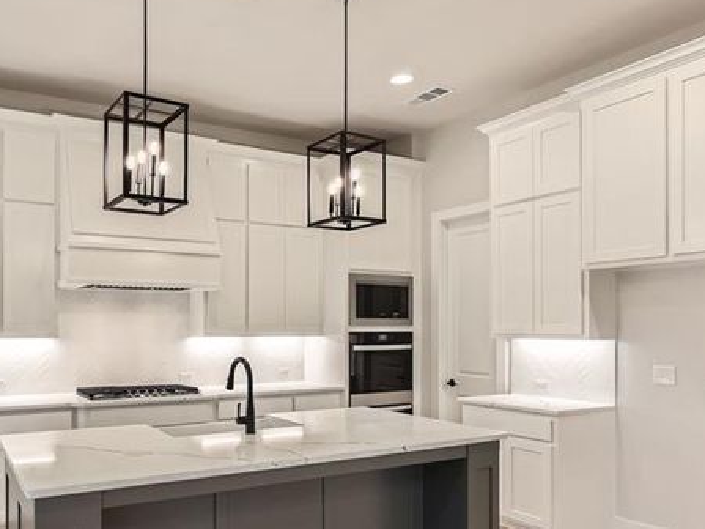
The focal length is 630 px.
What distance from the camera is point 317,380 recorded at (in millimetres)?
5865

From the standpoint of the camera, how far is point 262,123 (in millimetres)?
5696

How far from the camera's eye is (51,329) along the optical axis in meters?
4.19

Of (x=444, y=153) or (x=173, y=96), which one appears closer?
(x=173, y=96)

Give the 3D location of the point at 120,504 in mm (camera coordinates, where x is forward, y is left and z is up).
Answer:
(2095, 835, -867)

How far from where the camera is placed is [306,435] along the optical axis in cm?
291

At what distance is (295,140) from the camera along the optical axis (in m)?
6.17

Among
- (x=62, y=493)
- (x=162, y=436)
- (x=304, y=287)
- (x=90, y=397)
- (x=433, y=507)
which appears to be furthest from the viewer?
(x=304, y=287)

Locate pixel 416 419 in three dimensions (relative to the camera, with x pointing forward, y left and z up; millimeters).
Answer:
(3501, -322, -853)

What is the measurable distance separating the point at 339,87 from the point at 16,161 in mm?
2431

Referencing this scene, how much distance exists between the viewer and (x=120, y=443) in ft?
8.36

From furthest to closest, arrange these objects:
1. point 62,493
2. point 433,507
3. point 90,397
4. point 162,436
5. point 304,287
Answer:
point 304,287 → point 90,397 → point 433,507 → point 162,436 → point 62,493

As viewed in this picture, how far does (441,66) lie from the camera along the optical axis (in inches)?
187

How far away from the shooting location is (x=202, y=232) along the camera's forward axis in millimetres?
4834

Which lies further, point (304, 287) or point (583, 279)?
point (304, 287)

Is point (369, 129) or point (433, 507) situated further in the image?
point (369, 129)

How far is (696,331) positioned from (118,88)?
13.9 feet

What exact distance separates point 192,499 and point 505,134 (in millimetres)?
3643

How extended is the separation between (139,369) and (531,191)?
3243mm

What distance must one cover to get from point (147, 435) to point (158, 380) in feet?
7.71

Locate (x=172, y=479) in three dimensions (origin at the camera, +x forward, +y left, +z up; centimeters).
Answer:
(217, 66, -79)

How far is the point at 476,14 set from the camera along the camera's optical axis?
4.03 meters

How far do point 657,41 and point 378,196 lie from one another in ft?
7.21
